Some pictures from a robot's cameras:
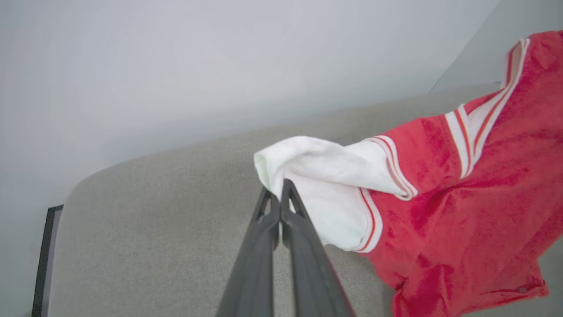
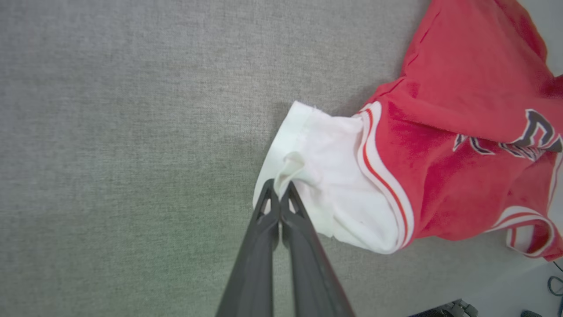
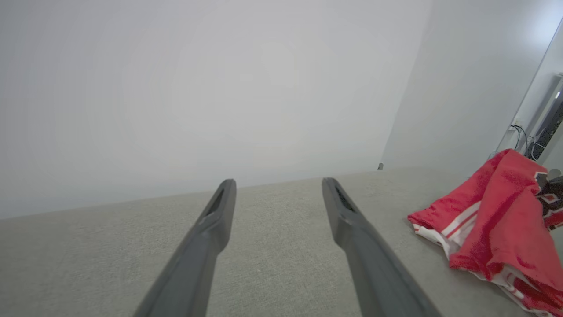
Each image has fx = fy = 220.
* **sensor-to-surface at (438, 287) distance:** 219 millimeters
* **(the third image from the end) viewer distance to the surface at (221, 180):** 389 millimeters
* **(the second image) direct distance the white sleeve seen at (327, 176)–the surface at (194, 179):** 77 millimeters
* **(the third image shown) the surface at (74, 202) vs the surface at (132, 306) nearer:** the surface at (132, 306)
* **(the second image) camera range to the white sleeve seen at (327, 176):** 124 millimeters
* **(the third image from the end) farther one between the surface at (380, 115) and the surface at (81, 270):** the surface at (380, 115)
